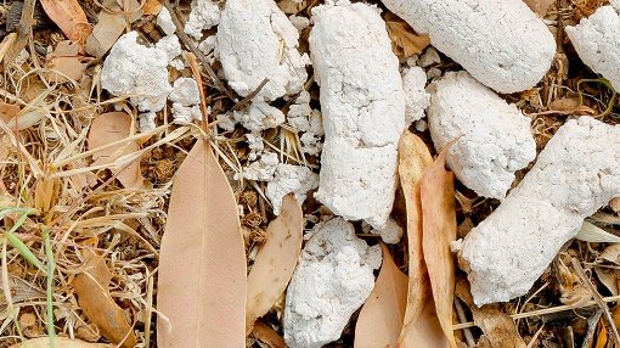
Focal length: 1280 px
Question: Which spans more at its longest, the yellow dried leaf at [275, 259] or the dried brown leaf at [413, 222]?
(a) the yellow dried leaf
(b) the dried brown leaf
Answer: b

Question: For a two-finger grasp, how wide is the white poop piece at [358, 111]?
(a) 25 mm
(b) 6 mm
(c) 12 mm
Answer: a

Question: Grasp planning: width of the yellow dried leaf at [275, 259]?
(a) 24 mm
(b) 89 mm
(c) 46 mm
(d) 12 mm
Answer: d

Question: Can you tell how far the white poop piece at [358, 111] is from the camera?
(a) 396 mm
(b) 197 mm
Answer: a

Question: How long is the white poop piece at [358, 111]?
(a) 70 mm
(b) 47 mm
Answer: a

